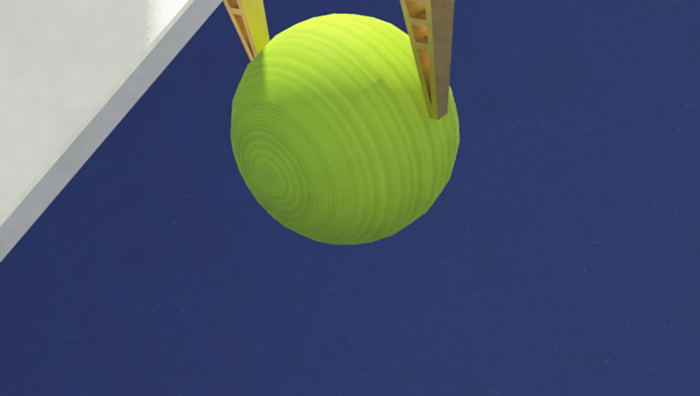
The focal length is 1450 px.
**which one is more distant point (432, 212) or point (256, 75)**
Point (432, 212)

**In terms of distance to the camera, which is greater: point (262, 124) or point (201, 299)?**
Point (201, 299)

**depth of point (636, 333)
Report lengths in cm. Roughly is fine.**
Around 140 centimetres

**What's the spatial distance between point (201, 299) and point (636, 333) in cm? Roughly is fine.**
Around 43 centimetres

